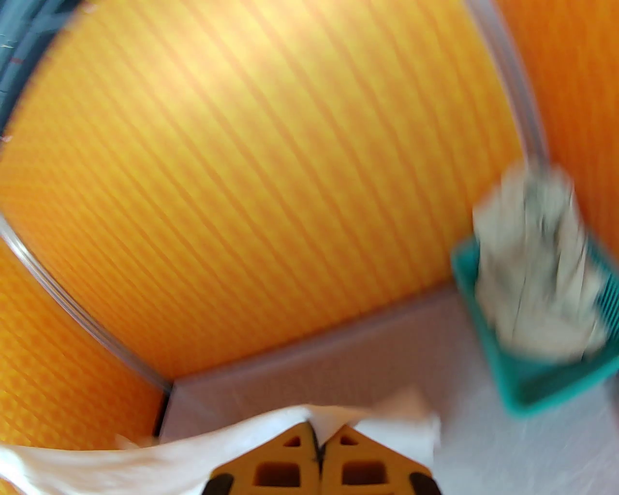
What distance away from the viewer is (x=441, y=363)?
0.529 metres

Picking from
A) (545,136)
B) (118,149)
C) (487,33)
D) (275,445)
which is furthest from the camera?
(118,149)

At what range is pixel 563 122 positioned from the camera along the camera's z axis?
12.90 inches

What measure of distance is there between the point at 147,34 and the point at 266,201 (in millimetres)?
389

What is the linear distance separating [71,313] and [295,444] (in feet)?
3.331

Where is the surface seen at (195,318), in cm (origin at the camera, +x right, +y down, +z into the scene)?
(-29.2, 13.2, 76.4)

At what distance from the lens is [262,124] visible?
0.481 metres

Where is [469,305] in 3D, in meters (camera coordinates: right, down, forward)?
(0.256, 0.066, 0.483)

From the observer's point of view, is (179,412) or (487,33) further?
(179,412)

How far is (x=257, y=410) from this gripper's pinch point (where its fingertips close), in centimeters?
66.7

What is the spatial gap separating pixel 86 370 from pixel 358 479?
3.336 ft

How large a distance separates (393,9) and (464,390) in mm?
611

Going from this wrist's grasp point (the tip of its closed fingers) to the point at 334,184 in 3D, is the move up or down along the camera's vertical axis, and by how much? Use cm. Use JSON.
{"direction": "up", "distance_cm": 18.6}

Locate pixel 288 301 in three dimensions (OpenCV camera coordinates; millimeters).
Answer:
(-52, 79, 709)

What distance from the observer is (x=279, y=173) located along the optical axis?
53.3cm

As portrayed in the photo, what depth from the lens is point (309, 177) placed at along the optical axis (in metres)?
0.536

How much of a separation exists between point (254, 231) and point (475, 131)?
0.439 metres

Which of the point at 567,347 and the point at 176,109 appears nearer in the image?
the point at 567,347

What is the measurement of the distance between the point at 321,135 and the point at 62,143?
55.9 centimetres

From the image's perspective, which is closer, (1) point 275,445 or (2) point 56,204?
(1) point 275,445

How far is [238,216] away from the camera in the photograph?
0.589 m

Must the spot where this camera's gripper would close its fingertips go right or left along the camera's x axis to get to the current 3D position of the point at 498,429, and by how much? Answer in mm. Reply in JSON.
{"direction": "right", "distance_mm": 280}

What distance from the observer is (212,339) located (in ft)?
2.653

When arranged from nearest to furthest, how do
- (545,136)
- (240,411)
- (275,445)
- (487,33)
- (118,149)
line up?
(275,445) → (487,33) → (545,136) → (118,149) → (240,411)

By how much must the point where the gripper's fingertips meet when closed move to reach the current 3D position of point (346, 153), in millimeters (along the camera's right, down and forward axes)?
(52, -230, 416)

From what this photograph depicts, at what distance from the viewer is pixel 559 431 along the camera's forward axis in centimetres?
30.8

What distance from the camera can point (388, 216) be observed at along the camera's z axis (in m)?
0.571
